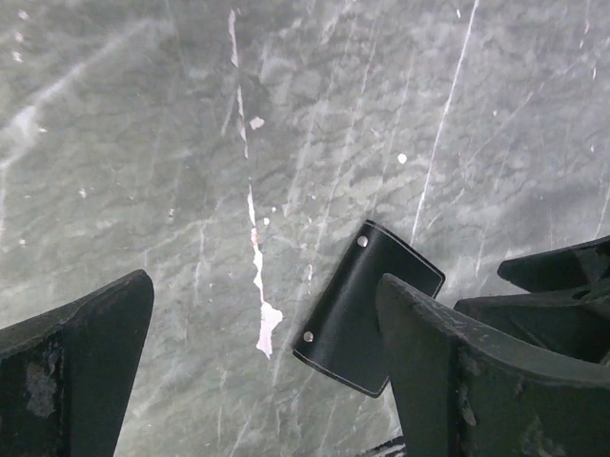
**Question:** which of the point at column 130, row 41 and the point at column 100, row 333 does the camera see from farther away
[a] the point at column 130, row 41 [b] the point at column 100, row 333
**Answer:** a

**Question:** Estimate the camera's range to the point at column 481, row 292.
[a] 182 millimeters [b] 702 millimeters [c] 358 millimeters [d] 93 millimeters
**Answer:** c

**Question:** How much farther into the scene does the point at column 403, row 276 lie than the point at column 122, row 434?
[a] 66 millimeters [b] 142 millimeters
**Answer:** a

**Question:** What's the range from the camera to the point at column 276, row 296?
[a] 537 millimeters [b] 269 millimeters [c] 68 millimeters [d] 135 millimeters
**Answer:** b

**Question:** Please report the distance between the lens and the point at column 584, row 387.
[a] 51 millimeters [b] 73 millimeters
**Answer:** a

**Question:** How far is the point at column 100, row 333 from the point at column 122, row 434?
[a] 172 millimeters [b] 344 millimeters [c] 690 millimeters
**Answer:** a

